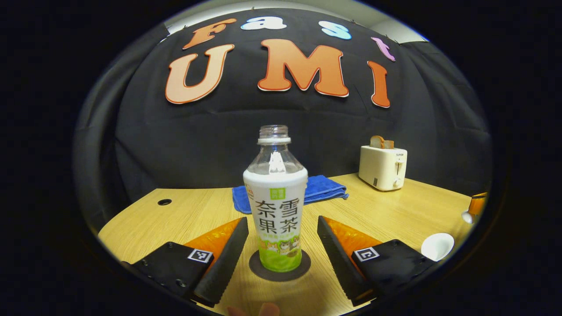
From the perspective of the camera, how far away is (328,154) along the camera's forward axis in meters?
0.570

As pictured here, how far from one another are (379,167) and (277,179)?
475 millimetres

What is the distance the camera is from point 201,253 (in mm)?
64

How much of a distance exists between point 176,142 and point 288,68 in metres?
0.558

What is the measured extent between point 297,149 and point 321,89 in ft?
0.978

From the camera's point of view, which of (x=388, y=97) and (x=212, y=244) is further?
(x=388, y=97)

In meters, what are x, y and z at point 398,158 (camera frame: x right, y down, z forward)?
(0.401, -0.008, 0.359)

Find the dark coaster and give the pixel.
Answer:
(280,277)

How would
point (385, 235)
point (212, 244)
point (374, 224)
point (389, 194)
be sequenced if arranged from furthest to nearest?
point (389, 194) → point (374, 224) → point (385, 235) → point (212, 244)

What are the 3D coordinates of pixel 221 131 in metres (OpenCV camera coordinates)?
(-0.222, -0.119, 0.475)

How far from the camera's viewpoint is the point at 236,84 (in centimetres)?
43.6

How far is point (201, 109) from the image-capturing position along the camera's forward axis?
1.439 feet

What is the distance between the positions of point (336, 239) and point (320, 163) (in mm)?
498

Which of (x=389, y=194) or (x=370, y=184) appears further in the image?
(x=370, y=184)

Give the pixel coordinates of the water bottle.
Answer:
[275,206]

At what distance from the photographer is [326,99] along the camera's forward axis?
50.7 cm

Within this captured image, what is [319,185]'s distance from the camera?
17.92 inches

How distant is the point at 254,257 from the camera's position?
174 mm

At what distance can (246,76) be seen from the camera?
434 millimetres
